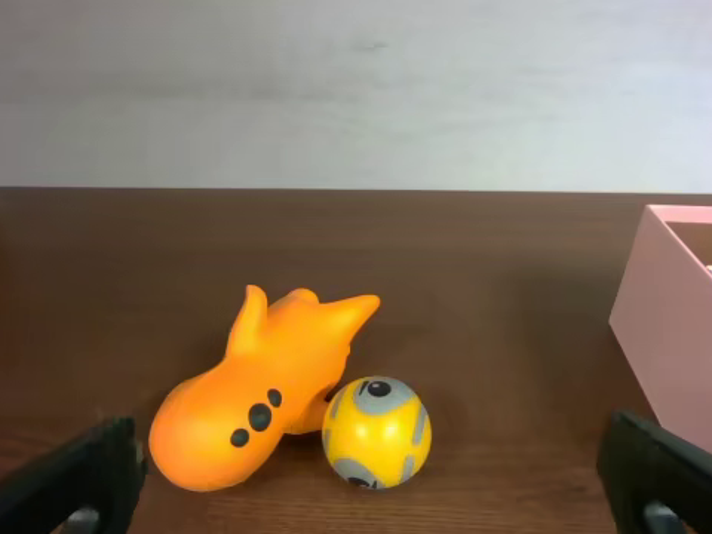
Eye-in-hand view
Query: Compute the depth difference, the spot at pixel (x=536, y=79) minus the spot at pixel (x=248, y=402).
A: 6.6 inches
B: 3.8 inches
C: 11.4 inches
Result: C: 11.4 inches
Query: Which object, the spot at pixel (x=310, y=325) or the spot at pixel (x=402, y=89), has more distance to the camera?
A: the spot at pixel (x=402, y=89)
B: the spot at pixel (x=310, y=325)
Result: A: the spot at pixel (x=402, y=89)
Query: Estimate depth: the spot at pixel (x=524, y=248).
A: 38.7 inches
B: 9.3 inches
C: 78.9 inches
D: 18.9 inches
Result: D: 18.9 inches
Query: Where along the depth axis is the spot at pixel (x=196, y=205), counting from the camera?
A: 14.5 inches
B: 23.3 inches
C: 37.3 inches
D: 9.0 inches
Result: B: 23.3 inches
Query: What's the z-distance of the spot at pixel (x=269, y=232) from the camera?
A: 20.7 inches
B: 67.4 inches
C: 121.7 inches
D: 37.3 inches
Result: A: 20.7 inches
